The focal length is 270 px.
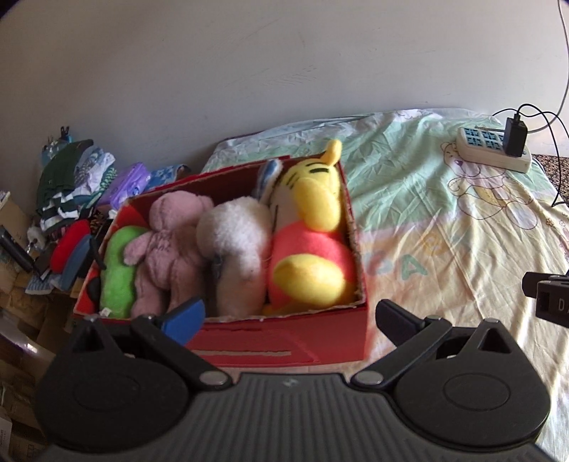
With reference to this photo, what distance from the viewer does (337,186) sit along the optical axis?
0.767 feet

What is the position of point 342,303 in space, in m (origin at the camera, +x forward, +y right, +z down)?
(0.170, 0.032, 0.044)

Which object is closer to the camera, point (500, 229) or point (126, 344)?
point (126, 344)

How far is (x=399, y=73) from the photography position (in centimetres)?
51.4

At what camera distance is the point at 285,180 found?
9.75 inches

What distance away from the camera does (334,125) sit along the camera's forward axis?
583 mm

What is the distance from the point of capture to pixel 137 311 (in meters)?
0.214

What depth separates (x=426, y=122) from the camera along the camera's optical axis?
52.3cm

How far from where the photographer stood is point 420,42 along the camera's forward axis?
1.445 ft

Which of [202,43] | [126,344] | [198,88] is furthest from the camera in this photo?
[198,88]

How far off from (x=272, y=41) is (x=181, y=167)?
0.407 metres

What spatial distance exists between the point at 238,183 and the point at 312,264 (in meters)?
0.186

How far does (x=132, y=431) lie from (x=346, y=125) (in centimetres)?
63.7

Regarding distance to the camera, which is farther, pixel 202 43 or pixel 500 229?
pixel 202 43

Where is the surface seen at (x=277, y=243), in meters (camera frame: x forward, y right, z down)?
(0.224, -0.013, 0.006)

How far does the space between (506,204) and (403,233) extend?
0.683 ft

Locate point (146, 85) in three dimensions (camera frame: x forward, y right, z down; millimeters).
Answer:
(565, -407, -417)

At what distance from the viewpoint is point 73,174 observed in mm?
513

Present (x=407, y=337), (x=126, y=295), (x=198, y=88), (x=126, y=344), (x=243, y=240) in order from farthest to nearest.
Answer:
(x=198, y=88) > (x=126, y=295) > (x=243, y=240) > (x=407, y=337) > (x=126, y=344)

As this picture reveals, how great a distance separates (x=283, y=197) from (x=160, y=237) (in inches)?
5.19

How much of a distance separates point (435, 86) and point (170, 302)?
27.83 inches

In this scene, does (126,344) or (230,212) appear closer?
(126,344)

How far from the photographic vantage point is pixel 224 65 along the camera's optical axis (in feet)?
1.759
